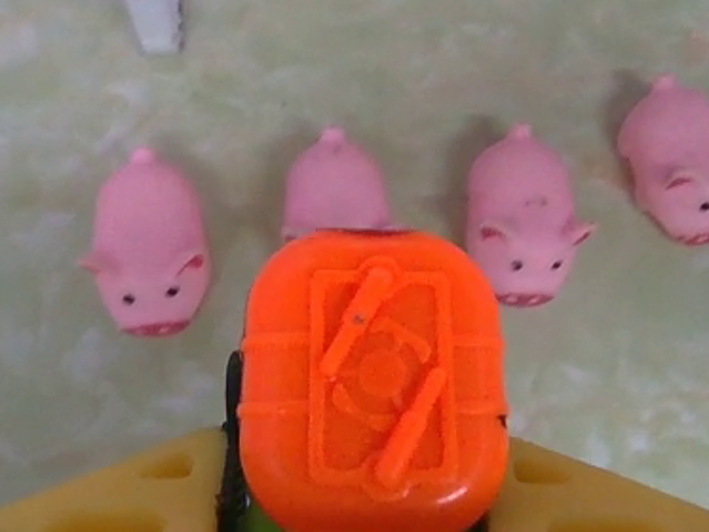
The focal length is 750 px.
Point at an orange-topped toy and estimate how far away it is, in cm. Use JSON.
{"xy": [373, 398], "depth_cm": 7.0}
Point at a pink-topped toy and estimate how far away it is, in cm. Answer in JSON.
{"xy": [690, 166], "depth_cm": 21.4}
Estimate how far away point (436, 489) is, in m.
0.067
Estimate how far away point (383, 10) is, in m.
0.258
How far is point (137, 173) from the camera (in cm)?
20.3
